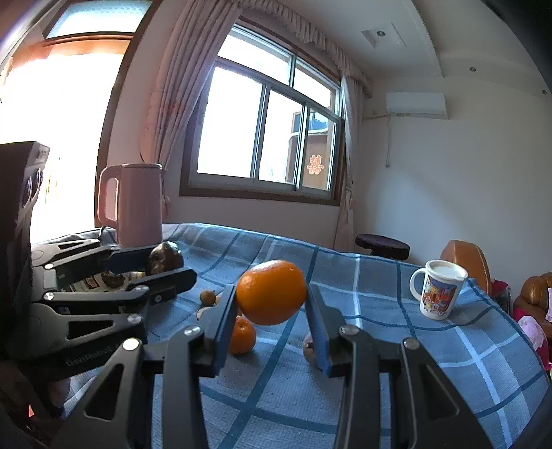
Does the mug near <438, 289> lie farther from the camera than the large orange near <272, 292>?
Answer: Yes
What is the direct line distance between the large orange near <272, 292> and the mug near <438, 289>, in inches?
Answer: 14.1in
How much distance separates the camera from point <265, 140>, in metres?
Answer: 1.657m
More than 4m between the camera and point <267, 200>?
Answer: No
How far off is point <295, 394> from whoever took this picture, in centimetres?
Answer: 16.0cm
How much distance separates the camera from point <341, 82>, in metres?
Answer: 1.870m
